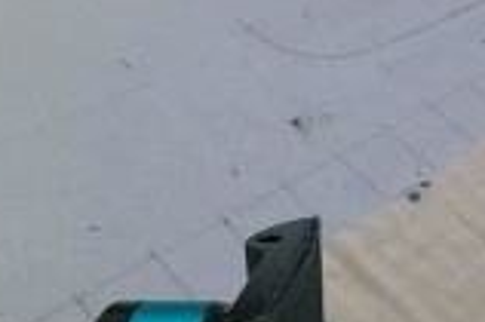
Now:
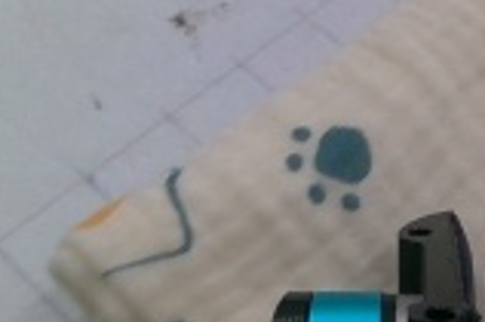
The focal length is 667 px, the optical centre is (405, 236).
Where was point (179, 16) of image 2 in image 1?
[295, 120]
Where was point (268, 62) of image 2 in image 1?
[358, 157]
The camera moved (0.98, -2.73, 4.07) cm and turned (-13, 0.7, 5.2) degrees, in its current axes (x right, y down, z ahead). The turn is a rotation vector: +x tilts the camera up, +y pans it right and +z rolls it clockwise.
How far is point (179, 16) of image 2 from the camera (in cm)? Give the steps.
In image 1: (295, 120)
Lens distortion: small
With the camera's turn undone = (295, 120) rotated by (13, -0.7, -5.2) degrees = (261, -34)
Parallax in x = 261 - 179 = 82 px
Pixels from centre = 261 - 405 = -144 px
Depth = (focal length * move right - pixels from centre * move ahead) / parallax = (667 * 0.98 - (-144) * 4.07) / 82 = (653.66 - (-586.08)) / 82 = 1239.74 / 82 = 15.1 cm
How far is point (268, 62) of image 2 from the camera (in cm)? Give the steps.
In image 1: (358, 157)
Lens distortion: small
With the camera's turn undone = (358, 157) rotated by (13, -0.7, -5.2) degrees = (333, 2)
Parallax in x = 333 - 268 = 65 px
Pixels from centre = 333 - 405 = -72 px
Depth = (focal length * move right - pixels from centre * move ahead) / parallax = (667 * 0.98 - (-72) * 4.07) / 65 = (653.66 - (-293.04)) / 65 = 946.7 / 65 = 14.6 cm
